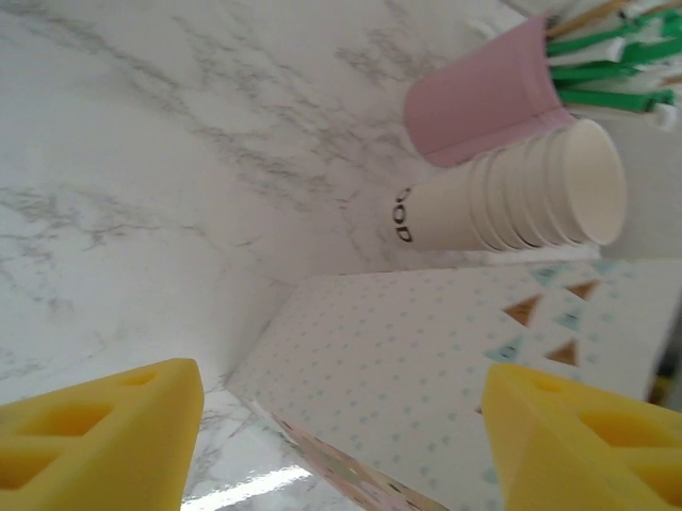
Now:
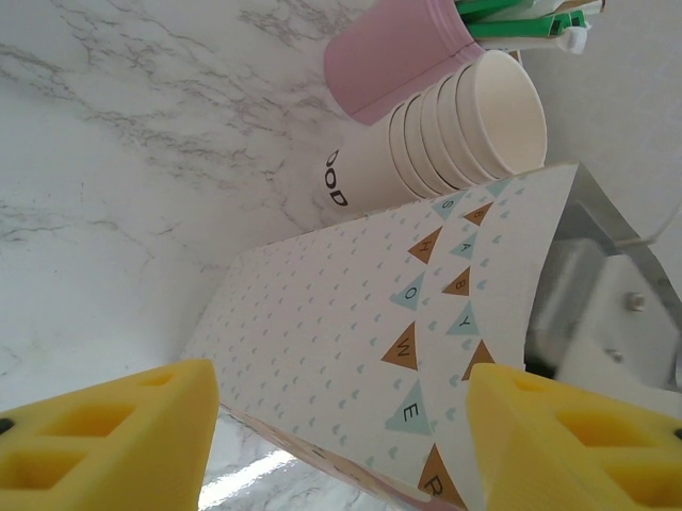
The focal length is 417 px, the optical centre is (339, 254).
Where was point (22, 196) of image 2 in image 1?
[130, 196]
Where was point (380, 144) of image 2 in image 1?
[458, 191]
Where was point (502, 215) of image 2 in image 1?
[611, 295]
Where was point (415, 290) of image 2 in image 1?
[512, 349]
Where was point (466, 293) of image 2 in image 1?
[572, 363]
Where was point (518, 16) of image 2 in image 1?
[611, 89]
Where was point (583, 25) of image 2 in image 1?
[672, 103]
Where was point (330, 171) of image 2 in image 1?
[400, 208]
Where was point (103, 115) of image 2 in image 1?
[208, 130]
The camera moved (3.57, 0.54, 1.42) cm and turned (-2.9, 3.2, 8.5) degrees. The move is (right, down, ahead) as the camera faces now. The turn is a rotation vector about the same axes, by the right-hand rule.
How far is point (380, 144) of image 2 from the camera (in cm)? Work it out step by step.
Match in image 1: (458, 191)
Lens distortion: small
Without the rotation = (458, 191) rotated by (2.9, -3.2, -8.5) degrees = (422, 155)
Parallax in x = 422 - 380 = 42 px
Pixels from centre = 422 - 339 = 83 px
Depth = (focal length · move right - pixels from centre · move ahead) / parallax = (417 · 3.57 - 83 · 1.42) / 42 = (1488.69 - 117.86) / 42 = 1370.83 / 42 = 32.6 cm
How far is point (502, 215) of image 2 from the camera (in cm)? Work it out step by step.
Match in image 1: (611, 295)
Lens distortion: small
Without the rotation = (611, 295) rotated by (2.9, -3.2, -8.5) degrees = (580, 235)
Parallax in x = 580 - 502 = 78 px
Pixels from centre = 580 - 339 = 241 px
Depth = (focal length · move right - pixels from centre · move ahead) / parallax = (417 · 3.57 - 241 · 1.42) / 78 = (1488.69 - 342.22) / 78 = 1146.47 / 78 = 14.7 cm
